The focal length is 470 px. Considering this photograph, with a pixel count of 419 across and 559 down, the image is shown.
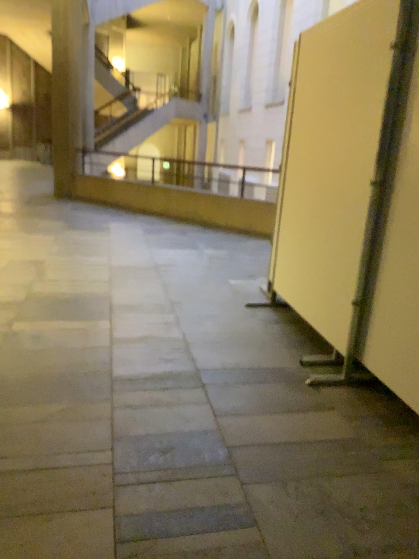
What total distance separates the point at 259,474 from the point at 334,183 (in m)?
1.62

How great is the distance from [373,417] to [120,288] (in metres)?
2.24

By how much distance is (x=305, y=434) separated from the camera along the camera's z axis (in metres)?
2.01

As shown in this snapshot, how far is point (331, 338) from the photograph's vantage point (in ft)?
8.68

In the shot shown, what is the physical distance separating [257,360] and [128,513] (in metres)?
1.32

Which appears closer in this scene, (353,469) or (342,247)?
(353,469)

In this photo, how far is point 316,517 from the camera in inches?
61.0

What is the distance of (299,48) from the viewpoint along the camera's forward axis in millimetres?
3168

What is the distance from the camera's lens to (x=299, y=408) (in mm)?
2215

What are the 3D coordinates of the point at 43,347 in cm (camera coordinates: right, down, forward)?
(-93, 42, 265)

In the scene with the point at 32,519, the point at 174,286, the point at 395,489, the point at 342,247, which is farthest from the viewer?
the point at 174,286

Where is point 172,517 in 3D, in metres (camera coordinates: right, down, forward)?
(-0.12, 0.79, 1.51)

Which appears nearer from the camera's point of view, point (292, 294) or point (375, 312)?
point (375, 312)

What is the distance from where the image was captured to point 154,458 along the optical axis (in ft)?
5.86

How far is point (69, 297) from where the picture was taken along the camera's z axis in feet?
11.4

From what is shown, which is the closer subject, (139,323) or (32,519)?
(32,519)

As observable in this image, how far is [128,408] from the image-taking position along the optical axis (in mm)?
2109

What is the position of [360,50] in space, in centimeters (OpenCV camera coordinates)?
(76, -112, 236)

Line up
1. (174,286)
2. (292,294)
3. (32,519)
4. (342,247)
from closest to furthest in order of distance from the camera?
(32,519)
(342,247)
(292,294)
(174,286)

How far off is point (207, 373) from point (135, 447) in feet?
2.40

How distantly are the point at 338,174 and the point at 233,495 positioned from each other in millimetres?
1748

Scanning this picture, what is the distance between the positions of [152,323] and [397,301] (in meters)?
1.59

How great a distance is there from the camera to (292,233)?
10.7 ft
